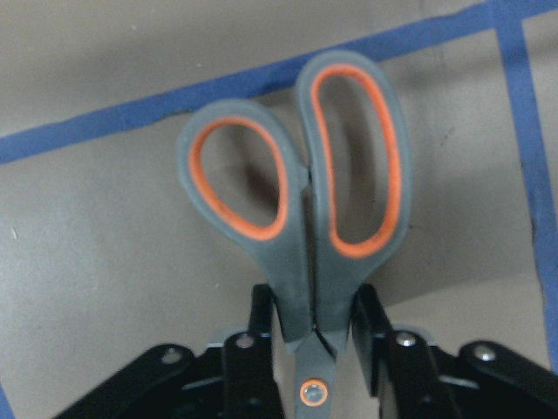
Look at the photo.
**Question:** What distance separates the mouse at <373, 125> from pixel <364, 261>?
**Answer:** I can't spot any mouse.

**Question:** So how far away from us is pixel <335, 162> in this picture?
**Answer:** 15.8 centimeters.

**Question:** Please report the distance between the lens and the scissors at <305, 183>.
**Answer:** 13.7 centimeters.

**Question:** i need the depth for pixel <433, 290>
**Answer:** 16.9 centimeters.

